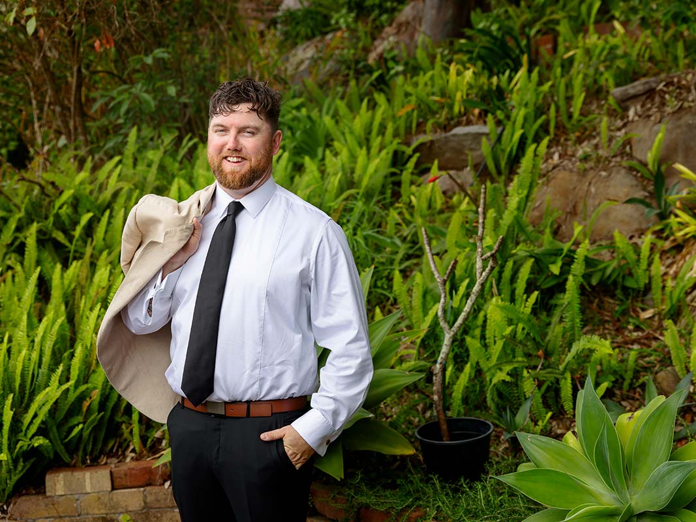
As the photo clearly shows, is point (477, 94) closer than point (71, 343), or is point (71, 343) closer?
point (71, 343)

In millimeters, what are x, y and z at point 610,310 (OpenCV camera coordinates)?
(1517, 285, 4141)

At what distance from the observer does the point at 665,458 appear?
7.47 ft

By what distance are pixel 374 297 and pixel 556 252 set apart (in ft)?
3.58

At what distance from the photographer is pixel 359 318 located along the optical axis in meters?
2.06

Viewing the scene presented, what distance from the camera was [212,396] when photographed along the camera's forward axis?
83.0 inches

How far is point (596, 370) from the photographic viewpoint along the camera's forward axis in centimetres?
351

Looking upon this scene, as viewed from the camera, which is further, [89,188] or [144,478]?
[89,188]

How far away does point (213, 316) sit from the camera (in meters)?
2.07

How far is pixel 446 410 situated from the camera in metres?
3.44

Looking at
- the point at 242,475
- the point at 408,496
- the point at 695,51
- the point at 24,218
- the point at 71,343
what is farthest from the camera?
the point at 695,51

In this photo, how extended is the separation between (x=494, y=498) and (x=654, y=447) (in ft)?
2.58

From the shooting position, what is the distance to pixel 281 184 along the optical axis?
4.85 meters

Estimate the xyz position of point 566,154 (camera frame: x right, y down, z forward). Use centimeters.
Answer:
(162, -79, 531)

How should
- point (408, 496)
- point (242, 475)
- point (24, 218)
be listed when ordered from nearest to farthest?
point (242, 475) → point (408, 496) → point (24, 218)

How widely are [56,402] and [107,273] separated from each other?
810 millimetres

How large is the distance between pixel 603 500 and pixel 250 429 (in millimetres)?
1168

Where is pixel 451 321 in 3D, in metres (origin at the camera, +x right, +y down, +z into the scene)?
(0.53, 0.31, 3.70)

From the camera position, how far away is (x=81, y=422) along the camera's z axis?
339 cm

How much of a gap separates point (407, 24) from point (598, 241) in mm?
4033

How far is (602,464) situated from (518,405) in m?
1.13

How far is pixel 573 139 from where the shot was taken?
5.35 meters

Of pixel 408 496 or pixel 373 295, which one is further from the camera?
pixel 373 295
